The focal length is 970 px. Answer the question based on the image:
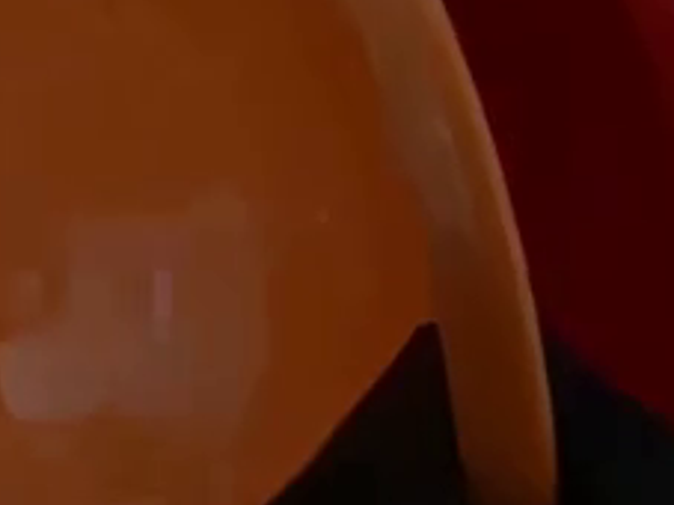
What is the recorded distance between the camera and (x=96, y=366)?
13.9cm

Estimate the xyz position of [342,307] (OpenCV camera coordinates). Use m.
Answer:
(0.001, 0.007, 0.124)

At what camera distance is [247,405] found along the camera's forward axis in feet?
0.440

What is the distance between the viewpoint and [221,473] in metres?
0.137

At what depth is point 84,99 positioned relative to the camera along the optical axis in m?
0.129

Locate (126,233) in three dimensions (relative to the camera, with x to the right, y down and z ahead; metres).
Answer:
(-0.029, -0.003, 0.133)

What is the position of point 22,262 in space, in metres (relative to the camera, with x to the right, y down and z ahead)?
(-0.044, 0.001, 0.138)

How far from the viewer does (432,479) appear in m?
0.069

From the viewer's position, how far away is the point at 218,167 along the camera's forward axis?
0.127 metres

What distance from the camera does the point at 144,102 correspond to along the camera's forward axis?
127 mm

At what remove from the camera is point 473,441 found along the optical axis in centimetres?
7.7

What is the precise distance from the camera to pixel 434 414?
8.1 centimetres
